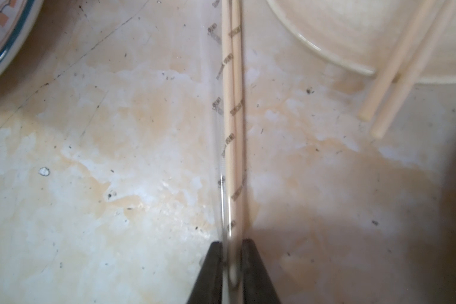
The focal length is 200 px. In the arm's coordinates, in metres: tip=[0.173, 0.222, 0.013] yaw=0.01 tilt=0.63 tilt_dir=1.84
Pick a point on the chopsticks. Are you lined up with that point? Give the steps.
Chopsticks: pixel (233, 92)
Going straight down, the gripper lands at: (233, 255)
Error right in the picture ≈ 0.001 m
Error up in the picture ≈ 0.076 m
Picture right, in the arm's axes = (cos(yaw), sin(yaw)) = (cos(0.01), sin(0.01)) = (1.000, 0.010)
Picture up, in the arm's axes = (-sin(yaw), cos(yaw)) = (-0.010, 1.000)
Move = error right · picture right + error up · picture up = 0.001 · (1.000, 0.010) + 0.076 · (-0.010, 1.000) = (0.000, 0.076) m
Target = tip + move = (0.173, 0.222) + (0.000, 0.076) = (0.173, 0.298) m
Length of the move = √(0.000² + 0.076²) = 0.076 m
Lined up (within 0.02 m)? 0.076 ≥ 0.02, so no
